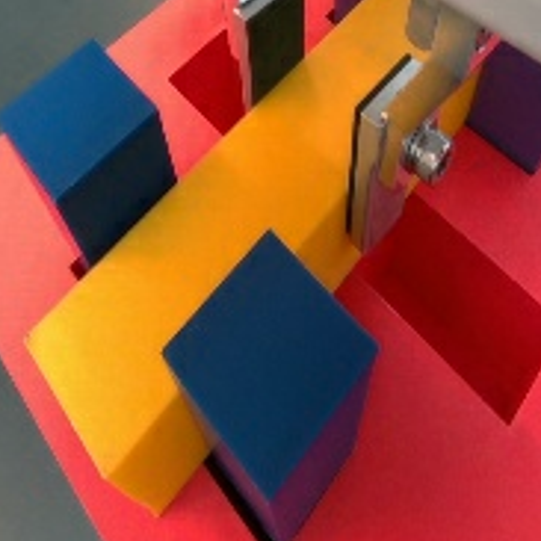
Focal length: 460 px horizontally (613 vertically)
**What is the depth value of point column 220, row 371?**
The depth is 88 mm.

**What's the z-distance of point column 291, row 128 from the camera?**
Roughly 155 mm.

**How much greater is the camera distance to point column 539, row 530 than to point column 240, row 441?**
38 mm behind.

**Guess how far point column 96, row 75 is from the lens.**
Point column 96, row 75 sits about 121 mm away.

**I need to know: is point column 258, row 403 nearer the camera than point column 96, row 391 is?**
yes

